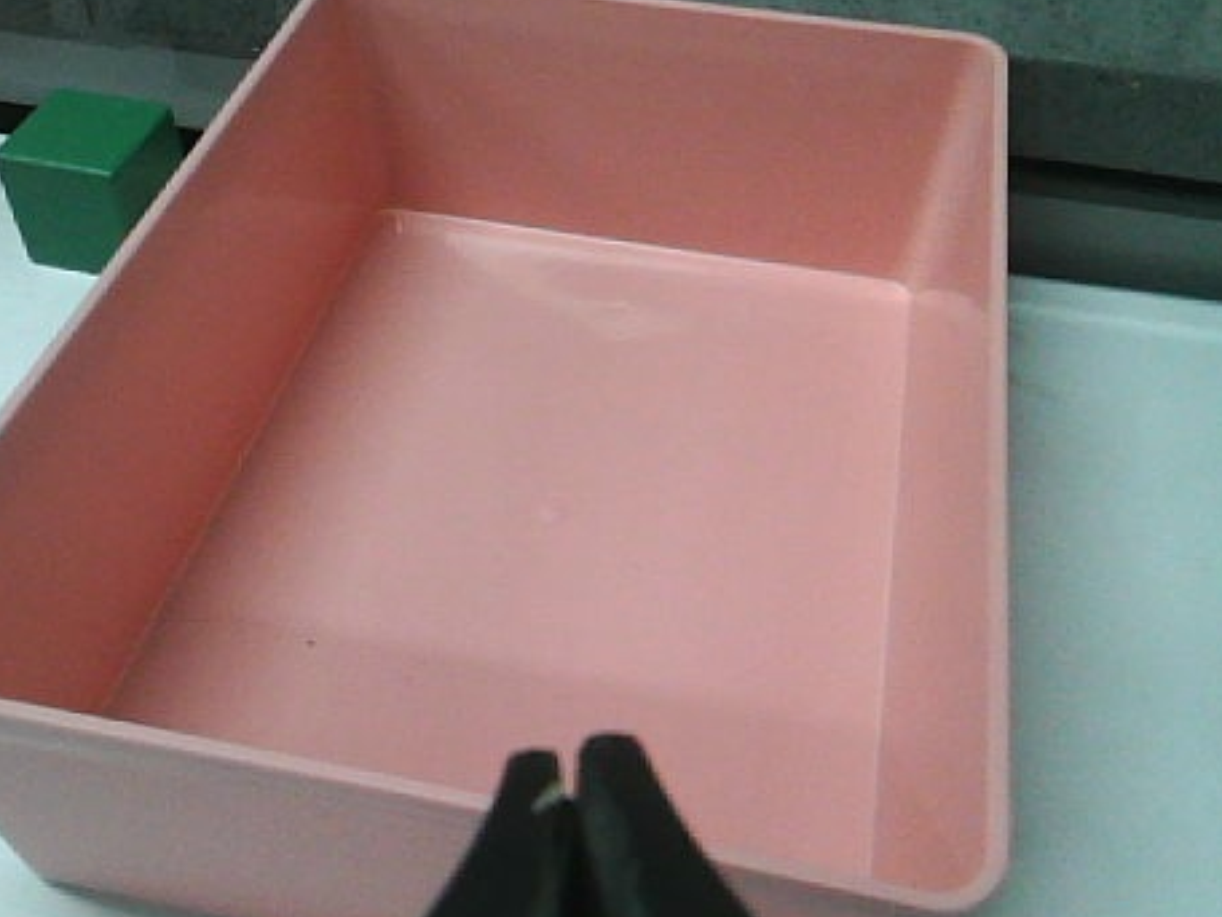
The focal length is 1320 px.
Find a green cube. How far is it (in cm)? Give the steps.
Position in the image: (81, 167)
Opposite edges: (24, 243), (129, 100)
Size in pixels = √((129 - 24)² + (243 - 100)²) = 177 px
True size ≈ 6.7 cm
Depth = focal length × true size / size in pixels = 1320 × 6.7 / 177 = 50.0 cm
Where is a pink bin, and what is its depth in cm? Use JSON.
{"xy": [529, 392], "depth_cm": 47.0}
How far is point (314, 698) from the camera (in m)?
0.381
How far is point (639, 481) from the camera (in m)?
0.442
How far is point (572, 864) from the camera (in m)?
0.092
